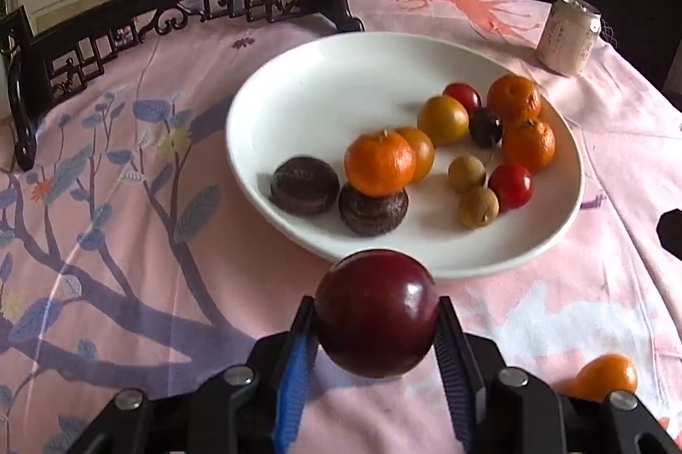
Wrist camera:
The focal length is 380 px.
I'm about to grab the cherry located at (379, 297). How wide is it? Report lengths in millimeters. roughly 35 mm
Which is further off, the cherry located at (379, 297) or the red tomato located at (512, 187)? the red tomato
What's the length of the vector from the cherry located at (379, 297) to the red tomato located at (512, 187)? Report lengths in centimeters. roughly 16.0 cm
